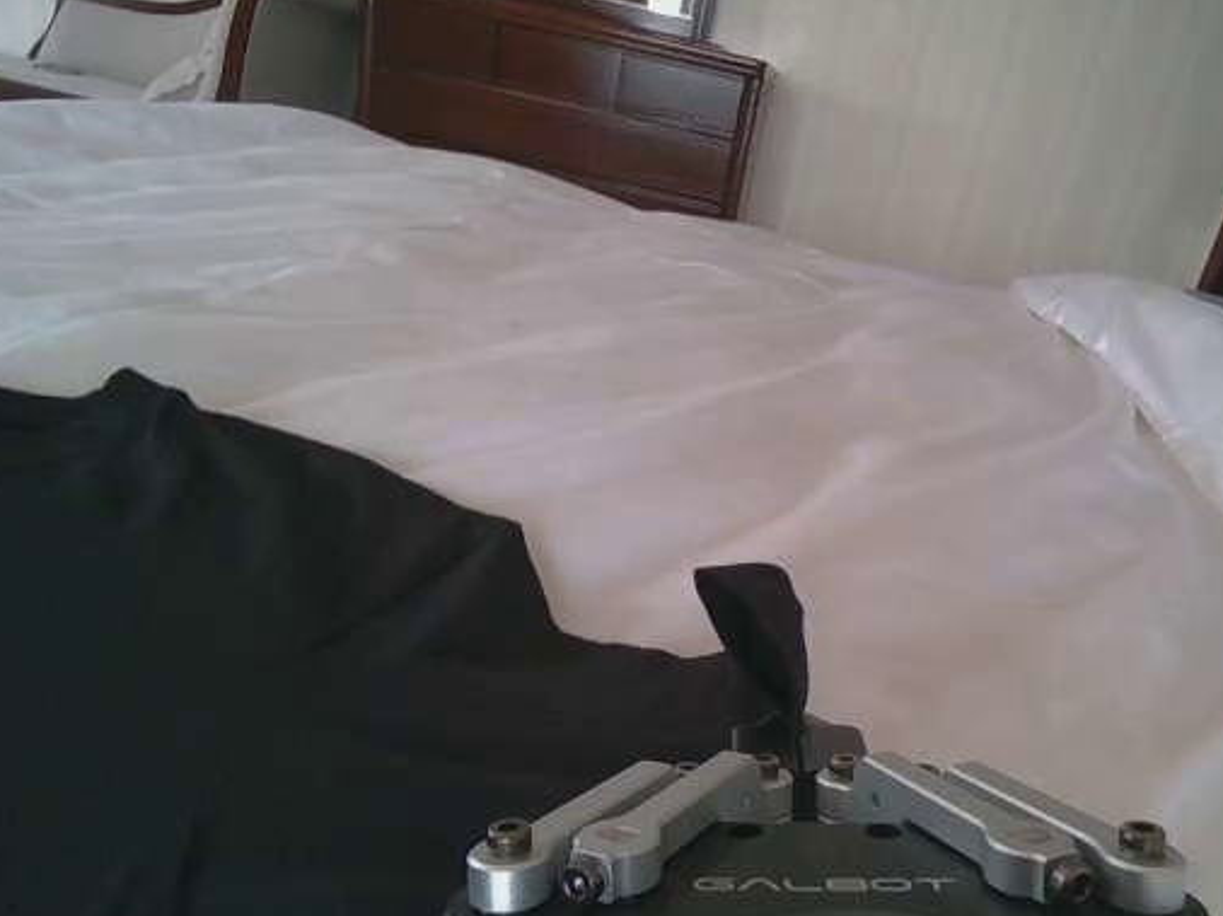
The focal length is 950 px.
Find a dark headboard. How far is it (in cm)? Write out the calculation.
Pixel: (641, 117)
Edge pixels: (365, 46), (751, 145)
Apparent size = sqrt((751 - 365)^2 + (145 - 46)^2) = 398 px
Actual size: about 113.6 cm
Distance = focal length * actual size / apparent size = 950 * 113.6 / 398 = 271.2 cm
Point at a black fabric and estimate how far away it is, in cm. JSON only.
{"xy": [281, 668], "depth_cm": 26.6}
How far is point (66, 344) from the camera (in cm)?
43.1
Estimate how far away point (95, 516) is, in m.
0.311
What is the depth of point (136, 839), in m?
0.207
